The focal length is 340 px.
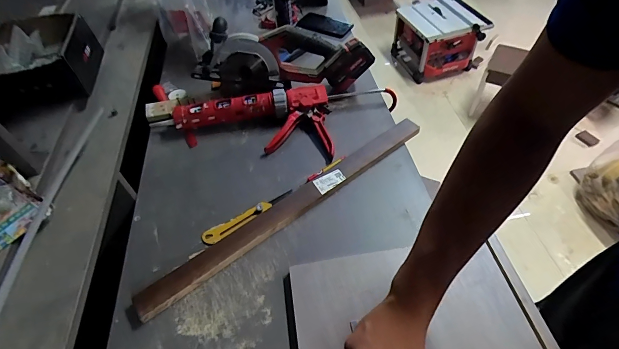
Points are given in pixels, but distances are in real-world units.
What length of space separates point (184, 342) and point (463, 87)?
212.7 centimetres

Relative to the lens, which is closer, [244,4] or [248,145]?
[248,145]

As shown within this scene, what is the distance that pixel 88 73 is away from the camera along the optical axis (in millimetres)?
735

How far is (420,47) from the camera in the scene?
203.6cm

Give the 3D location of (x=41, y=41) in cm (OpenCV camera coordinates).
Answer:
(-61.5, -30.4, 78.9)

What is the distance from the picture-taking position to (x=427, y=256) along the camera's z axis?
39.0 cm

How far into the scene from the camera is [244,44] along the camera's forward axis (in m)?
0.780

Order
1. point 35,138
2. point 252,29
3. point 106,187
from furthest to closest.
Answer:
1. point 252,29
2. point 35,138
3. point 106,187

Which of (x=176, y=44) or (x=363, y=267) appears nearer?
(x=363, y=267)

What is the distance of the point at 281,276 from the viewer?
1.878ft

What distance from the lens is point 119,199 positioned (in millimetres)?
657

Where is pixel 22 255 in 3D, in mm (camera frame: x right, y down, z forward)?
(-424, 119, 507)

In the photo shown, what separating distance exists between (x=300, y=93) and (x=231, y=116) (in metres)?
0.168

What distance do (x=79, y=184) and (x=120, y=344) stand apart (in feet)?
0.882

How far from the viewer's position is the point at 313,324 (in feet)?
1.641

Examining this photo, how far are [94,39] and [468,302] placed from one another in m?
0.909

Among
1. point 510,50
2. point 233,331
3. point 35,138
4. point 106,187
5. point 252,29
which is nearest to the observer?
point 233,331

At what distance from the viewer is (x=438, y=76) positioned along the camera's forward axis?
2166 millimetres

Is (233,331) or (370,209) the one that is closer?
(233,331)

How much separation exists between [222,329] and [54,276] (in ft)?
0.845

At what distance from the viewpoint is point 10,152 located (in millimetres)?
553

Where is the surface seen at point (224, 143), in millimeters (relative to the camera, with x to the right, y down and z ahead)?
(-193, -71, 781)

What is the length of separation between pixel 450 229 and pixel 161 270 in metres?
0.472
